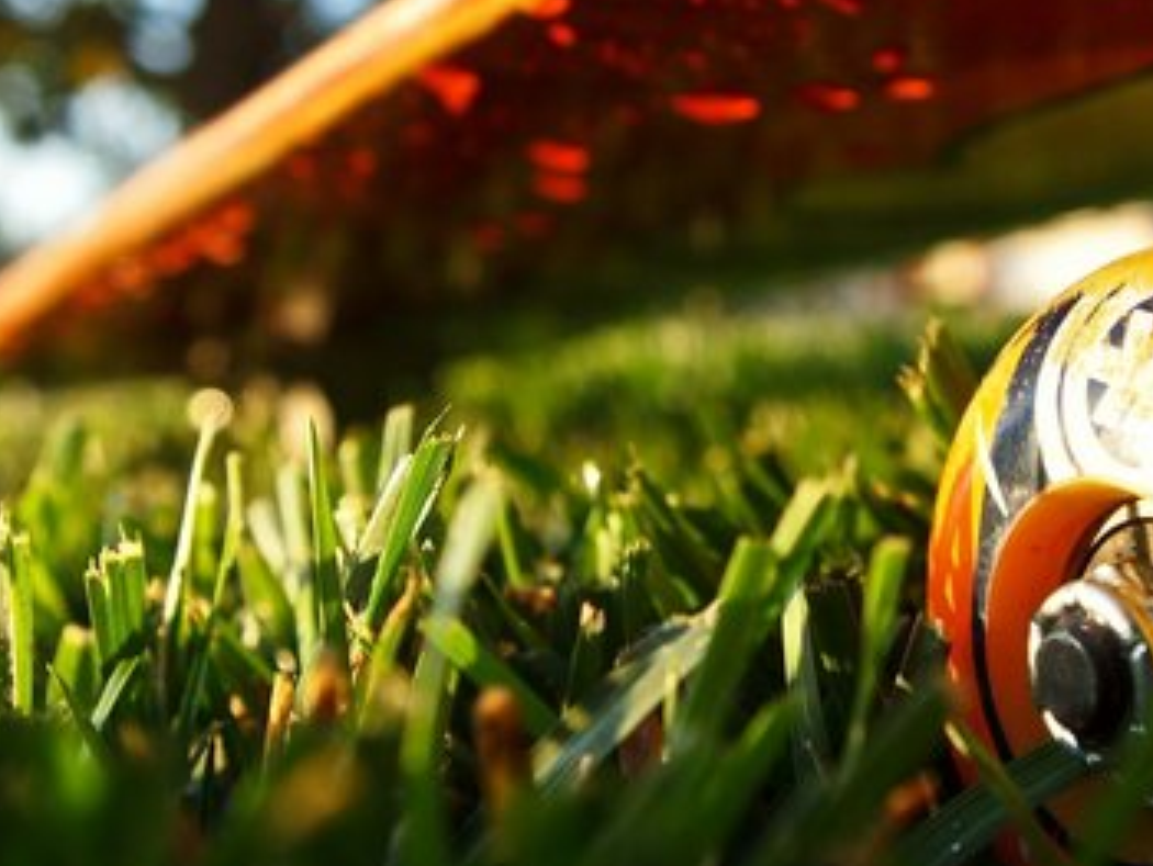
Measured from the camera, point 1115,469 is 19.8 centimetres away.
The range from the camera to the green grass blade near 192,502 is 22.9 centimetres.
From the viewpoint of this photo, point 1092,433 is 20.0 centimetres away.
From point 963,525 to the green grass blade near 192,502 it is 6.5 centimetres.
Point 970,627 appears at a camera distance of 20.7 centimetres.
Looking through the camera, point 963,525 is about 21.0 centimetres away.
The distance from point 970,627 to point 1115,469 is 1.8 centimetres.
